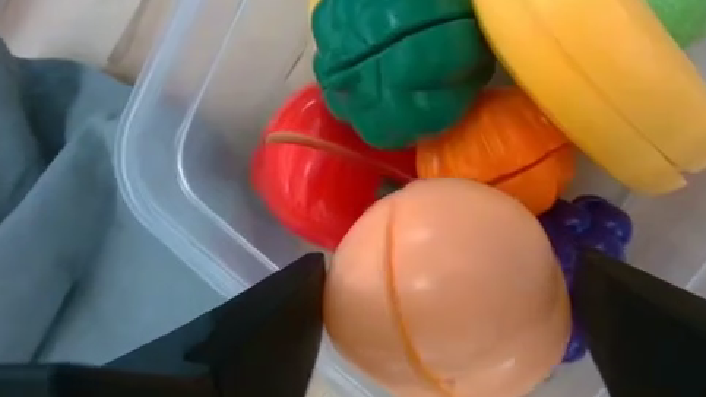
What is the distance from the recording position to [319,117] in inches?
5.67

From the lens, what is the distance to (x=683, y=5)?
10.9cm

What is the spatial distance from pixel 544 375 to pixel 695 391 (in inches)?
1.44

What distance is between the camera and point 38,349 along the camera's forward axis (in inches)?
8.21

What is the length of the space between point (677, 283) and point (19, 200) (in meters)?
0.264

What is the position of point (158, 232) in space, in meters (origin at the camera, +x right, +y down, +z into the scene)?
(-0.059, 0.010, 0.152)

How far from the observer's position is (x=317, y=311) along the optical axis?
0.099 m

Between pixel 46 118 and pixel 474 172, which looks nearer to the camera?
pixel 474 172

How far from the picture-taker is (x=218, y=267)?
14.5 centimetres

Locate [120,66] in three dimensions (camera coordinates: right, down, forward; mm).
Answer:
(-118, -68, 253)

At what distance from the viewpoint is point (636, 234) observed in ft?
0.504

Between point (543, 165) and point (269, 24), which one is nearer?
point (543, 165)

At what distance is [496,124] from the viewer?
121 millimetres

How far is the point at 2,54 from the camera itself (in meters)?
0.228

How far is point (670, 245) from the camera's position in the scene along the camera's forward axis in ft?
0.490

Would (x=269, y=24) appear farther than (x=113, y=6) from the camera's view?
No

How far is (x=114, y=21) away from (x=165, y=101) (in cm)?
13.1

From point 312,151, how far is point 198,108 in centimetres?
4.9

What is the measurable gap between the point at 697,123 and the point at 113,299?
21.0 cm

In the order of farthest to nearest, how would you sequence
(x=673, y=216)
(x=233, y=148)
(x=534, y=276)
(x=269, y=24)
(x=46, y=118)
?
1. (x=46, y=118)
2. (x=269, y=24)
3. (x=233, y=148)
4. (x=673, y=216)
5. (x=534, y=276)

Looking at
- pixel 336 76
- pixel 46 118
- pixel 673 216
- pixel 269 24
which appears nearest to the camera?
pixel 336 76

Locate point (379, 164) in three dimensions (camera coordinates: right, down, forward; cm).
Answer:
(0.8, -1.0, 14.4)

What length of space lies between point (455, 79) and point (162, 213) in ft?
0.322
